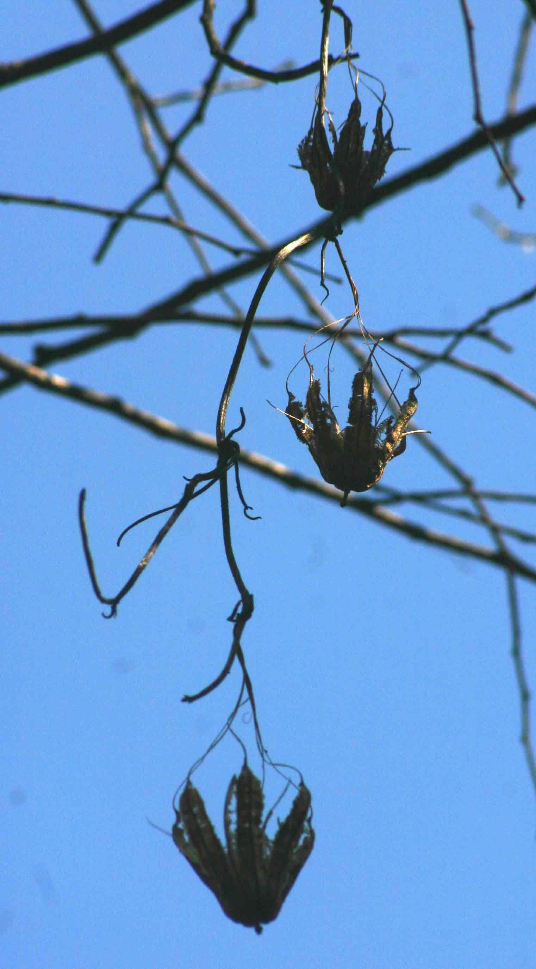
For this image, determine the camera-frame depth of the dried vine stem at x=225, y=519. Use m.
~0.379 meters
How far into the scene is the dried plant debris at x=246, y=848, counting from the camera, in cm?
~42.1 centimeters
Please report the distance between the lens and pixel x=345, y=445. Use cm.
~42.5 centimeters
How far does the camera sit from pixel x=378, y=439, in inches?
~16.8 inches
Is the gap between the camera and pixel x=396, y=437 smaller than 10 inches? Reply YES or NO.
NO
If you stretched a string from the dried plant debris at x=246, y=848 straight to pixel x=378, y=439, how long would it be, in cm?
~12.0 centimeters
